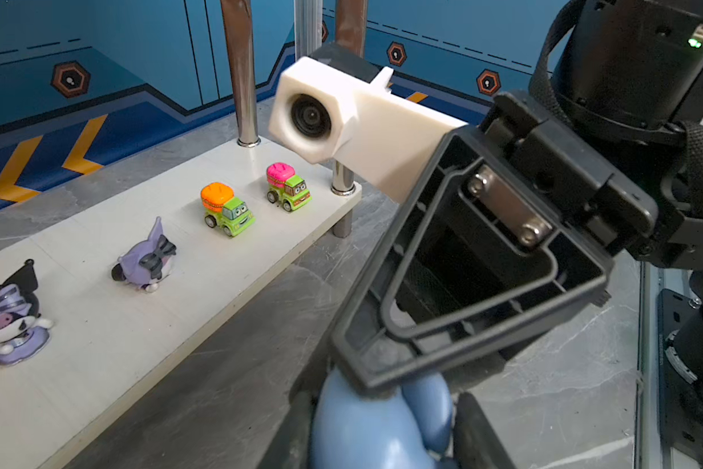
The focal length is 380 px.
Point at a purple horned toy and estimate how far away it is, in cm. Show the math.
Position in the image: (142, 267)
Endpoints: (134, 246), (166, 276)
Apparent size = sqrt((166 - 134)^2 + (276 - 246)^2) = 44 px
Physical size: about 3.4 cm
Depth = focal length * physical size / apparent size = 380 * 3.4 / 44 = 29.4 cm
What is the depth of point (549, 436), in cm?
33.7
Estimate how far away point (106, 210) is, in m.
0.393
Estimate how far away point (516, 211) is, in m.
0.119
